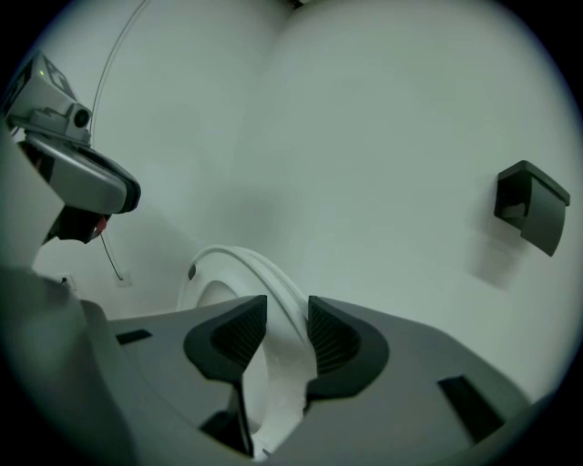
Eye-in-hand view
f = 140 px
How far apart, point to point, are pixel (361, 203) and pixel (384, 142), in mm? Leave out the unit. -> 171
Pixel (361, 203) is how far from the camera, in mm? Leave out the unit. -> 326
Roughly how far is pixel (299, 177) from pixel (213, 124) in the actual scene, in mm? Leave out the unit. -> 566
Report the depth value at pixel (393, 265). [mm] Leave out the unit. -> 280
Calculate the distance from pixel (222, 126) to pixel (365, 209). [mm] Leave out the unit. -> 788
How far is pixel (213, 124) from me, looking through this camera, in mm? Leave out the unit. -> 543
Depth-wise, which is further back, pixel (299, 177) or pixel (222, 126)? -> pixel (222, 126)
